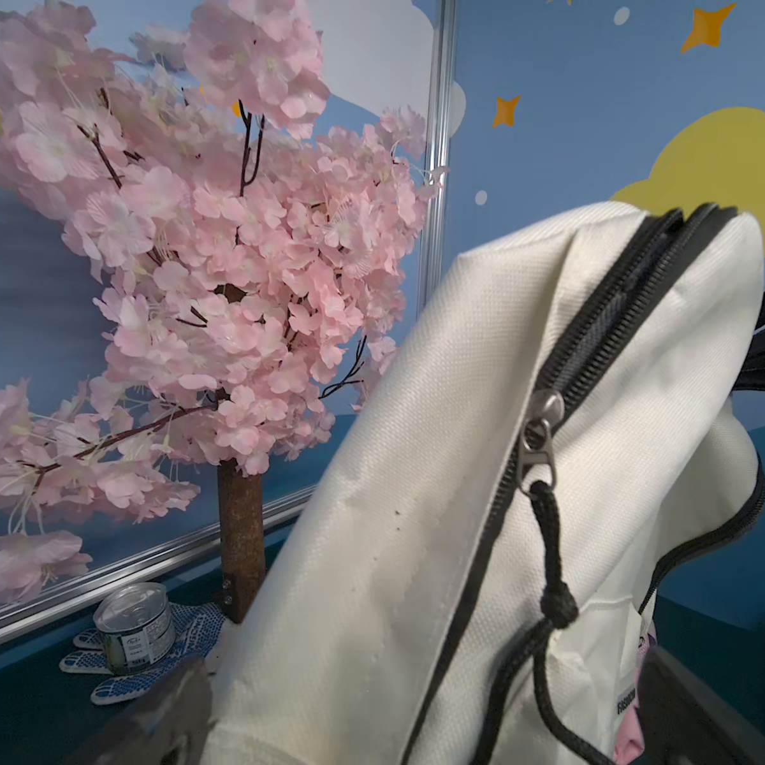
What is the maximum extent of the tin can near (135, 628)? Around 3.5 inches, longest side.
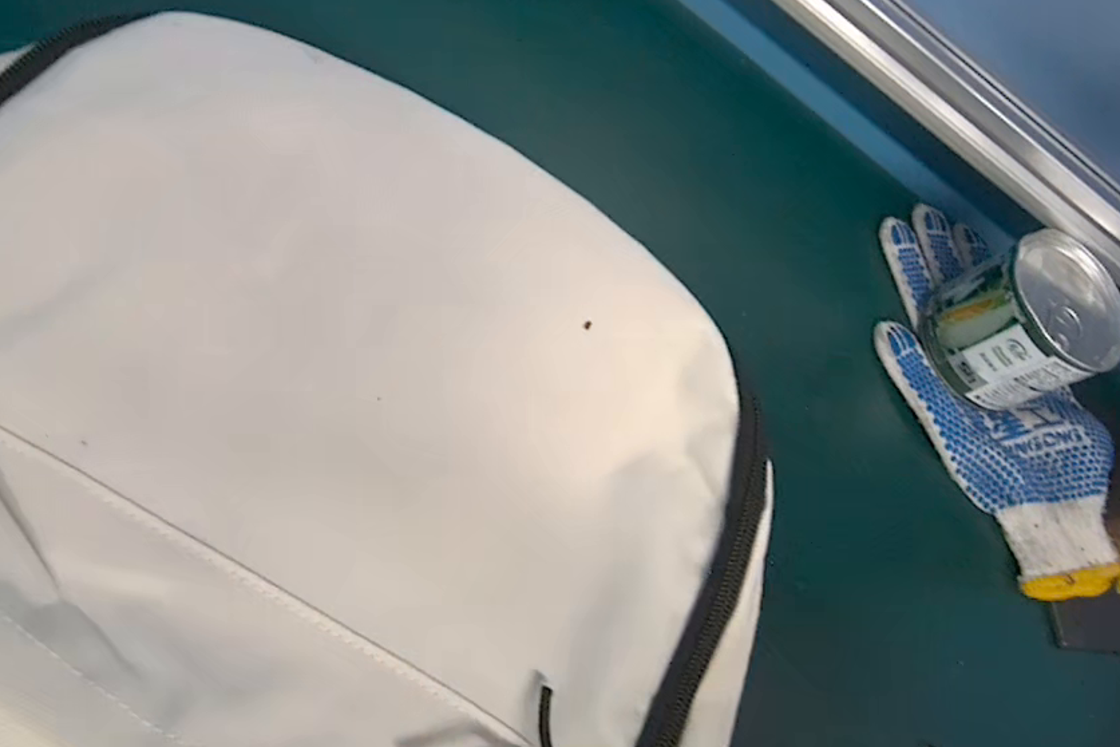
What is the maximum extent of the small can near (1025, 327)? Around 3.7 inches, longest side.
